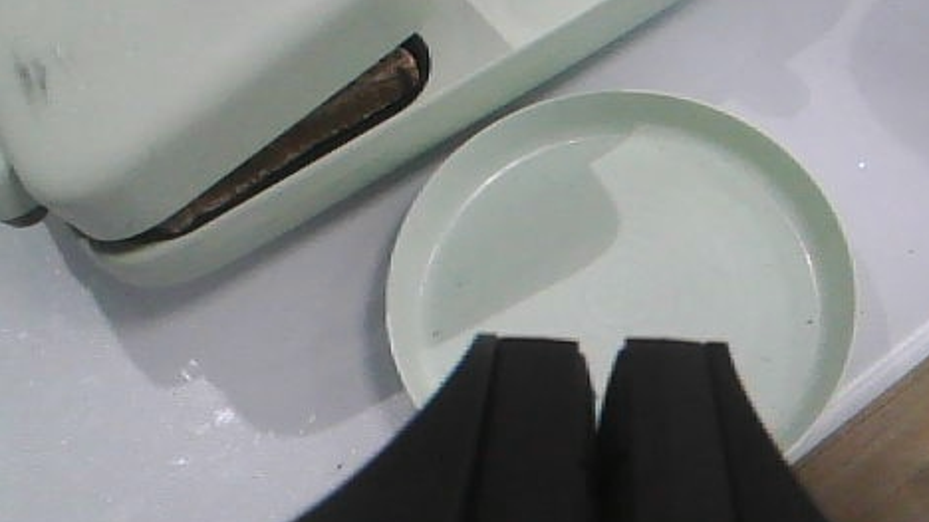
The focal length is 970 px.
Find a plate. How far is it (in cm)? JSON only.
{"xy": [598, 221], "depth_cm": 41.2}
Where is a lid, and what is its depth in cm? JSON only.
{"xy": [167, 4], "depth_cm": 33.2}
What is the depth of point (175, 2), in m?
0.332
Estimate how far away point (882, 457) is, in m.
1.151
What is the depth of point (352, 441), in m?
0.369
